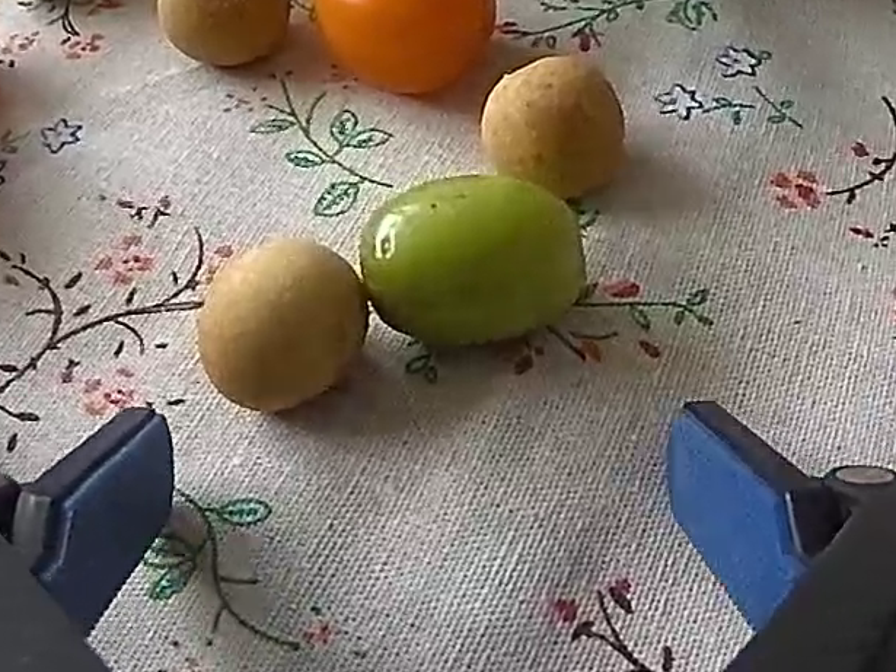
the green fruit seen at (468, 260) physical width: 3.4 cm
the green fruit seen at (468, 260) camera distance: 16.1 cm
